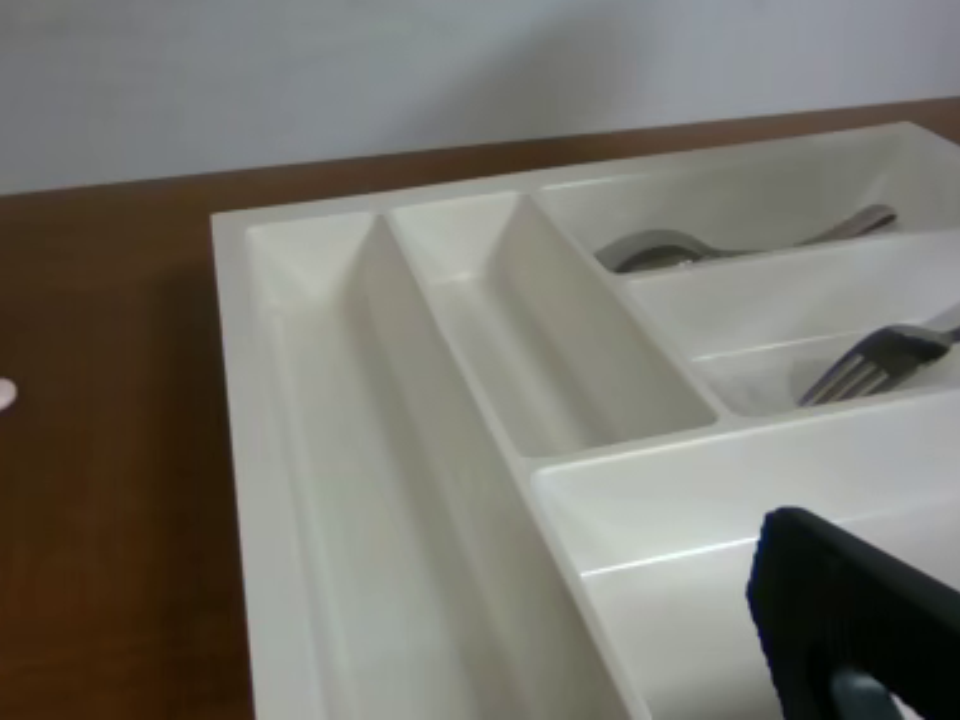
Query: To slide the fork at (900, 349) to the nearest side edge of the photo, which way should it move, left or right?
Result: Right
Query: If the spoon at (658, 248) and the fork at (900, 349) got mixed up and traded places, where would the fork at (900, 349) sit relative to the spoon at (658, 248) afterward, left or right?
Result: Left
